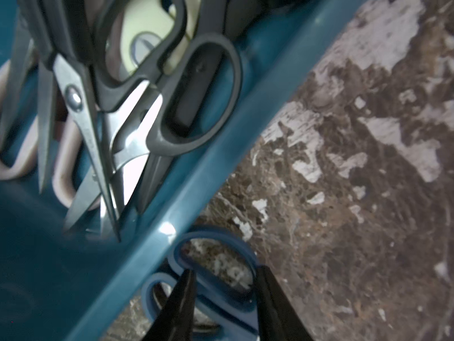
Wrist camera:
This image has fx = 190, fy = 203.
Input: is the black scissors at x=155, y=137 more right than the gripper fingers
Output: no
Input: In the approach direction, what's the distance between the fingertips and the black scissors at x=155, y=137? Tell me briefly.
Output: 0.6 in forward.
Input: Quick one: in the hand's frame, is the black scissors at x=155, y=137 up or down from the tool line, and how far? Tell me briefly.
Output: Looks like 2.5 in up.
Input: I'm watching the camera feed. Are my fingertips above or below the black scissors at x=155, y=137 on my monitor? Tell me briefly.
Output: In the photo, the fingertips are below the black scissors at x=155, y=137.
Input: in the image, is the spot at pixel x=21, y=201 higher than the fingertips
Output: Yes.
